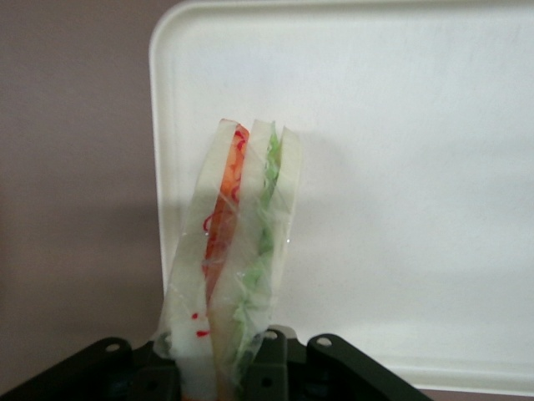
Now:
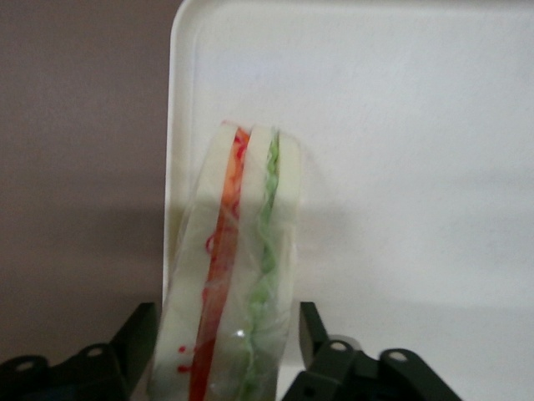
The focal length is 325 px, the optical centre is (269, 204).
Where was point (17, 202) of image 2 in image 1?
[29, 208]
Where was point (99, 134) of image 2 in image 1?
[95, 144]
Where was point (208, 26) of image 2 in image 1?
[181, 44]
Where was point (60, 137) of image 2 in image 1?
[61, 149]
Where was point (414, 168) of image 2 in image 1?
[364, 152]
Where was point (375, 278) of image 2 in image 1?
[339, 246]
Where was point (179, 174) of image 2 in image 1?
[168, 172]
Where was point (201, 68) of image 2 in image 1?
[178, 81]
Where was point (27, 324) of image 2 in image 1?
[49, 313]
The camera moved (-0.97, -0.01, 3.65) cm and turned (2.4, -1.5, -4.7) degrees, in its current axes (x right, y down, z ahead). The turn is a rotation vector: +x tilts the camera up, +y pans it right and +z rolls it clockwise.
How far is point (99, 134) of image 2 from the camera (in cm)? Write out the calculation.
Same point in image 1: (95, 144)
Lens distortion: small
With the camera's turn undone = (95, 144) rotated by (-2.4, 1.5, 4.7) degrees = (112, 145)
Shift in x = 112 − 99 = 13 px
Pixels from centre = 112 − 269 = -157 px
Depth = (focal length × move right − pixels from centre × move ahead) / shift = (325 × (-0.97) − (-157) × 3.65) / 13 = (-315.25 − (-573.05)) / 13 = 257.8 / 13 = 19.8 cm
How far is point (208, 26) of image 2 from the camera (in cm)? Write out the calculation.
Same point in image 1: (181, 44)
Lens distortion: small
With the camera's turn undone = (181, 44) rotated by (-2.4, 1.5, 4.7) degrees = (204, 55)
Shift in y = 55 − 26 = 29 px
Pixels from centre = 55 − 204 = -149 px
Depth = (focal length × move down − pixels from centre × move ahead) / shift = (325 × (-0.01) − (-149) × 3.65) / 29 = (-3.25 − (-543.85)) / 29 = 540.6 / 29 = 18.6 cm
